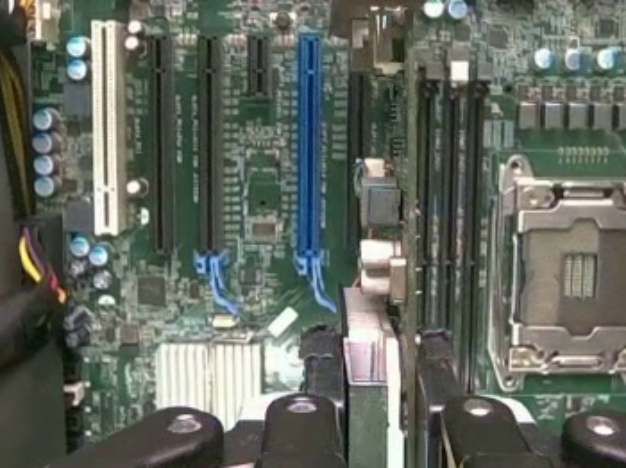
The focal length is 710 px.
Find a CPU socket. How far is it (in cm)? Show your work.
Pixel: (576, 261)
Edge pixels: (574, 372), (580, 179)
Size in the image = sqrt((580 - 574)**2 + (372 - 179)**2) = 193 px
True size ~ 8.4 cm
Distance from the camera = focal length * true size / size in the image = 710 * 8.4 / 193 = 30.9 cm
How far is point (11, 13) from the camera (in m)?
0.243
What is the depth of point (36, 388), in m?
0.256
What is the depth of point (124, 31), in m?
0.285
